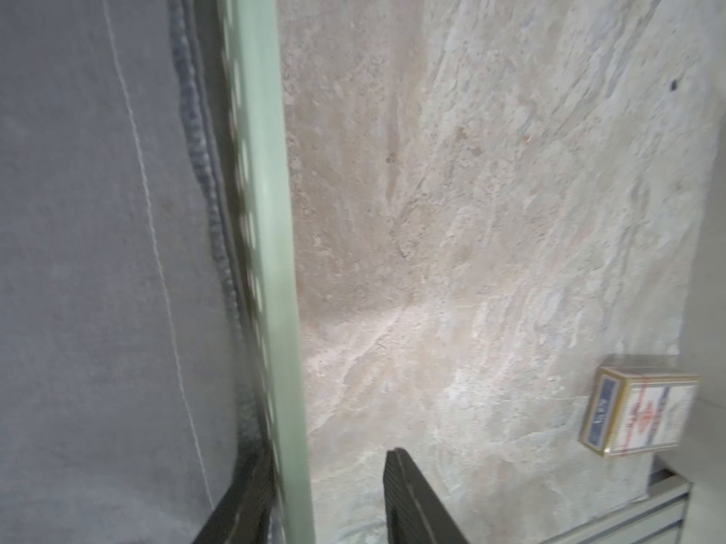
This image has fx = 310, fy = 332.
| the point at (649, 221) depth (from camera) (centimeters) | 24 |
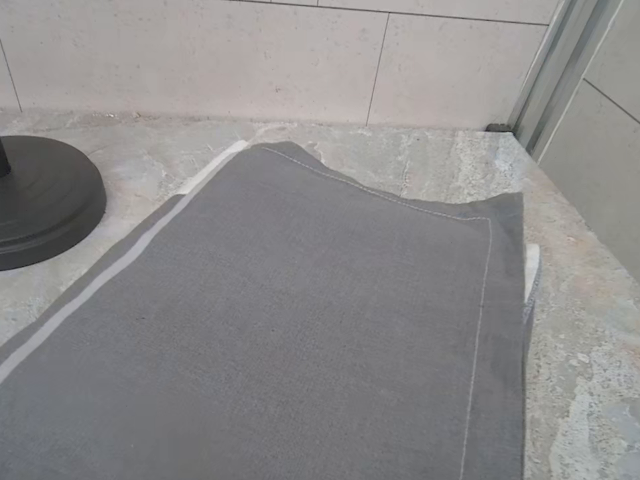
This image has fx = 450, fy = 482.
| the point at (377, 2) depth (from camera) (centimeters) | 41 |
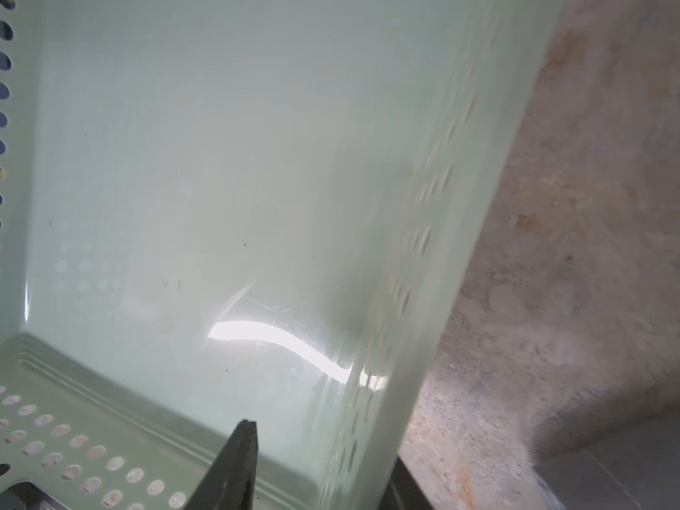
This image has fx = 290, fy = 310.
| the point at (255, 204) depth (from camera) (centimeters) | 14 |
